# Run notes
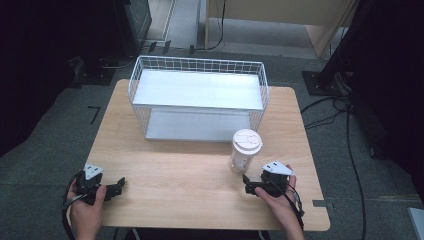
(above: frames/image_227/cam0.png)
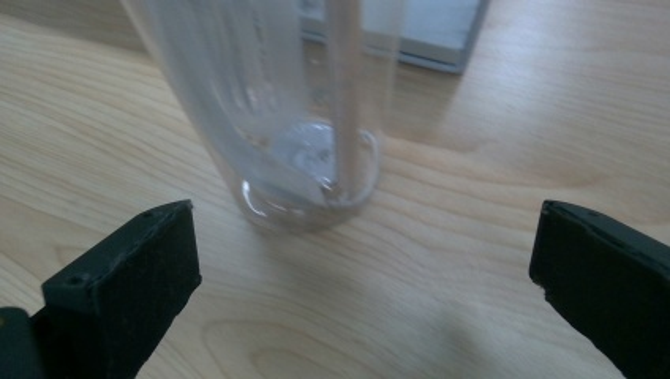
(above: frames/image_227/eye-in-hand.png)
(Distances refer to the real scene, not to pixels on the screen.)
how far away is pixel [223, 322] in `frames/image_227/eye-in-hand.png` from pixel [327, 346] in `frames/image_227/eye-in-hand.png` 40 millimeters
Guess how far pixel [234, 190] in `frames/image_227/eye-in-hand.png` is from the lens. 157 millimeters
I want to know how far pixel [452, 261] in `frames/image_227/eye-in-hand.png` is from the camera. 137 millimeters
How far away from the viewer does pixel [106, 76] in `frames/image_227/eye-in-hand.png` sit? 206 millimeters
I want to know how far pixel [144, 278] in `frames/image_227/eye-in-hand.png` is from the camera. 65 millimeters
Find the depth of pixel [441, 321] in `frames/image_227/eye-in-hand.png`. 125 millimeters
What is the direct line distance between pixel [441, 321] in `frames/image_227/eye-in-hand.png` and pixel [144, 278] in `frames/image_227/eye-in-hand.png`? 101 millimeters
